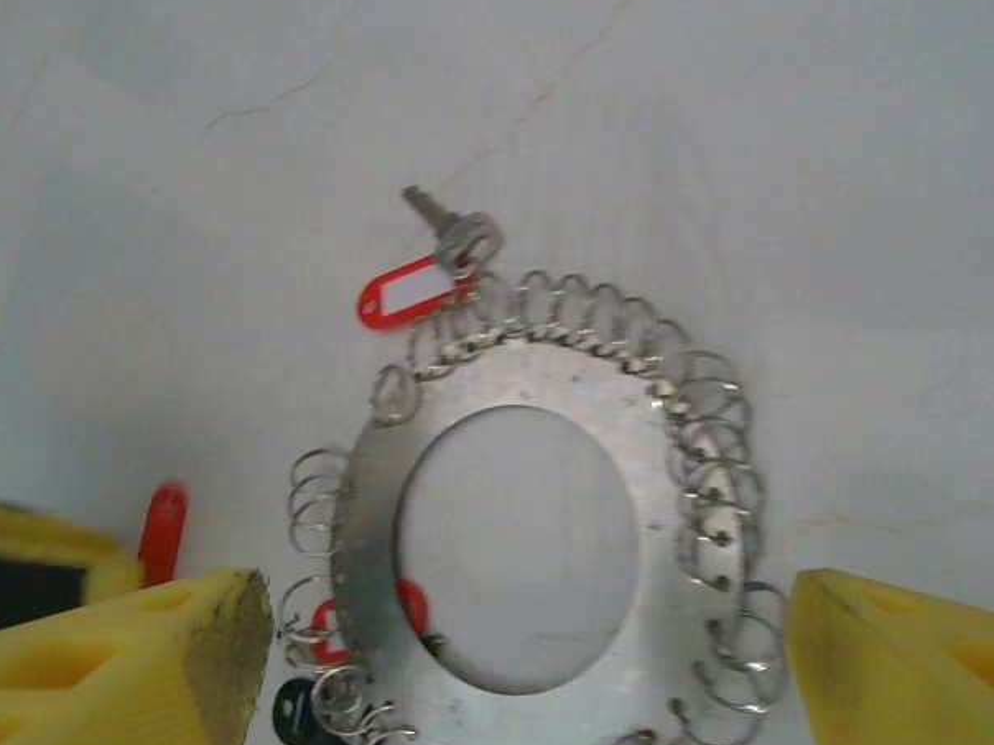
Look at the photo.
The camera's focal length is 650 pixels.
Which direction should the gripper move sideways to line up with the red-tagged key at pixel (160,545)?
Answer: Left.
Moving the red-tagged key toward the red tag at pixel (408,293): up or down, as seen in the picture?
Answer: Up.
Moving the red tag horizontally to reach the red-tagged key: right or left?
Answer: Left.
